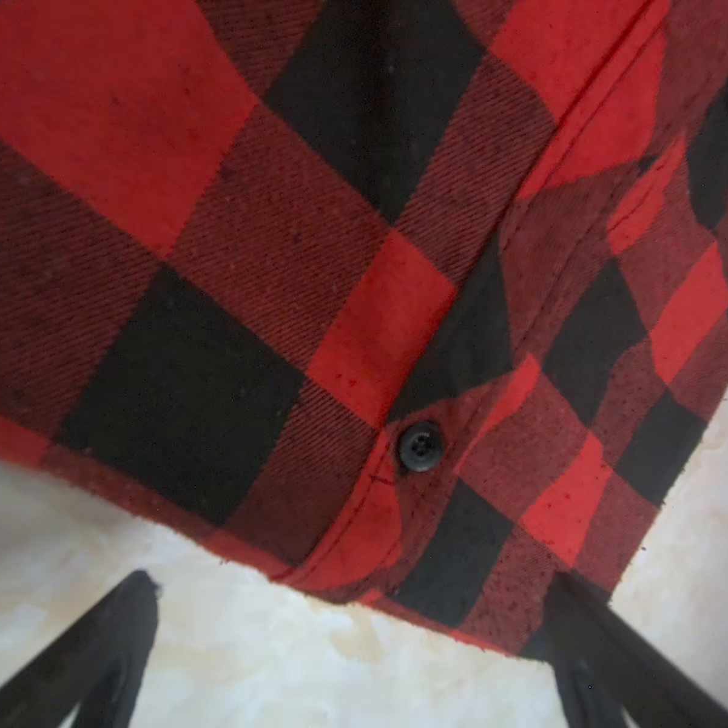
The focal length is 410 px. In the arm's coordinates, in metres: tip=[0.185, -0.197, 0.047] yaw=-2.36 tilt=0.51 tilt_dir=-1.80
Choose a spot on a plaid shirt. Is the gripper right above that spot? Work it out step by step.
Plaid shirt: at (173, 244)
Going straight down, the gripper lands at: (313, 548)
Error right in the image ~ -0.029 m
Error up in the image ~ 0.076 m
Image right, in the arm's axes = (cos(yaw), sin(yaw)) = (cos(-2.36), sin(-2.36)) = (-0.710, -0.704)
Image up, in the arm's axes = (-sin(yaw), cos(yaw)) = (0.704, -0.710)
Move = error right * image right + error up * image up = -0.029 * (-0.710, -0.704) + 0.076 * (0.704, -0.710) = (0.074, -0.034) m
Target = tip + move = (0.185, -0.197) + (0.074, -0.034) = (0.259, -0.231) m
Distance to move = sqrt(0.074**2 + (-0.034)**2) = 0.081 m
Lined up (within 0.02 m)? 0.081 >= 0.02, so no
